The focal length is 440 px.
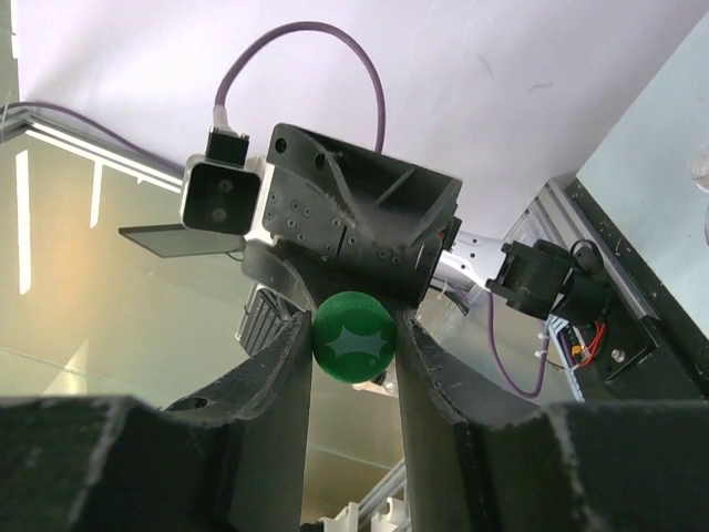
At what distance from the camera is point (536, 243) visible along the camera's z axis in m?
0.522

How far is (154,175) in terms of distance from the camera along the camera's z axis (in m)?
0.804

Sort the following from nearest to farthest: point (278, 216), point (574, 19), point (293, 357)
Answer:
point (293, 357) < point (278, 216) < point (574, 19)

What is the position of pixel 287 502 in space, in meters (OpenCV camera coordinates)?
(-0.016, 0.052, 0.095)

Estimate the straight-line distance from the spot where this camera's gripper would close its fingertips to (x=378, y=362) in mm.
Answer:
20

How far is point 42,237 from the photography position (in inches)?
34.58

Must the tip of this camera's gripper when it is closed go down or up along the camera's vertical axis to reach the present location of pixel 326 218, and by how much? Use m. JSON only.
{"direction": "up", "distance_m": 0.044}

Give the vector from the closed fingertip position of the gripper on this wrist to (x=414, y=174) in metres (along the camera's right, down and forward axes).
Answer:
(0.027, -0.060, 0.052)

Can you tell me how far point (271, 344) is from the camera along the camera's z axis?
10.8 cm

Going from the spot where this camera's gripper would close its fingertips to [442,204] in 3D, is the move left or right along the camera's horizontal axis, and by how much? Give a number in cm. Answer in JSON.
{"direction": "right", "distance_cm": 3.4}

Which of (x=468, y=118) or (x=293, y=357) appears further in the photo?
(x=468, y=118)

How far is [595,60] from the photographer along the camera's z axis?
656mm

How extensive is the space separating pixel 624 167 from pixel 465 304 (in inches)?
15.68

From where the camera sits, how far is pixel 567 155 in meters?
0.747

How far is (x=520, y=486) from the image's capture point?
4.6 centimetres

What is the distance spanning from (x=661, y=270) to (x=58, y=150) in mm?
970

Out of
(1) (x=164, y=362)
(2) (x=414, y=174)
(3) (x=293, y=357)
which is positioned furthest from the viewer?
(1) (x=164, y=362)

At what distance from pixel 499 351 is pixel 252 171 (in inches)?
23.67

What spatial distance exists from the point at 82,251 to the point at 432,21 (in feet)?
2.627

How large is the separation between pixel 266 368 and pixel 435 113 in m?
0.709

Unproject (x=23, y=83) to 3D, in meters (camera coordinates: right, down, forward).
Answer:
(-0.585, -0.322, 0.747)

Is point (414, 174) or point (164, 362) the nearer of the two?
point (414, 174)

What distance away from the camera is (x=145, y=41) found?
689 millimetres

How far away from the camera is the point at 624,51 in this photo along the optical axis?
646 millimetres

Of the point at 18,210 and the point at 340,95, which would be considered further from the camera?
the point at 18,210

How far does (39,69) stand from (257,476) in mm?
926

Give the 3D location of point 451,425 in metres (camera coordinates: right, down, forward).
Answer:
(0.013, 0.023, 0.063)
